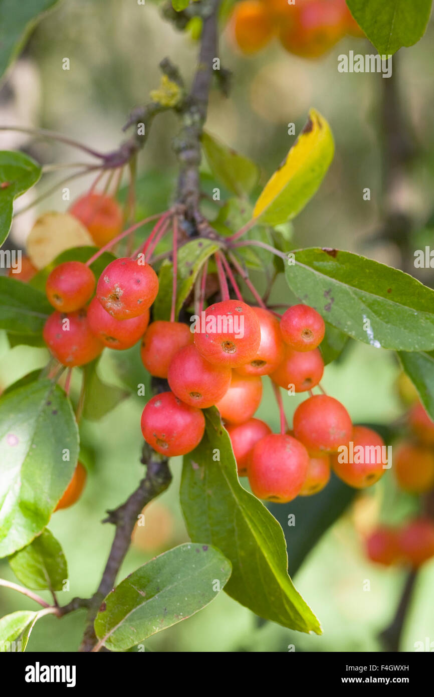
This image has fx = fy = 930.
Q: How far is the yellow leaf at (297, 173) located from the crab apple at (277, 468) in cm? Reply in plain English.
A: Around 9.8 cm, point to point.
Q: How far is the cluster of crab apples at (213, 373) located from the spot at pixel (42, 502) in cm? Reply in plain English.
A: Around 6.8 cm, point to point.
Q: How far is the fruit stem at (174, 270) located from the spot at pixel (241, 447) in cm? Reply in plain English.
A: Around 5.6 cm, point to point.
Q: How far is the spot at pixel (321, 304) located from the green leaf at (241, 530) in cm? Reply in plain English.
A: Around 7.1 cm, point to point.
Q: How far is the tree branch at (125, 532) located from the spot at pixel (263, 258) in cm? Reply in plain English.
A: Around 9.8 cm, point to point.
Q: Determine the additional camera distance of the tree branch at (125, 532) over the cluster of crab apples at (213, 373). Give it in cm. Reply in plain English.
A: I'd say 4.5 cm.
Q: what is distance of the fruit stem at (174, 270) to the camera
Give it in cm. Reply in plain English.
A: About 27.7 cm.
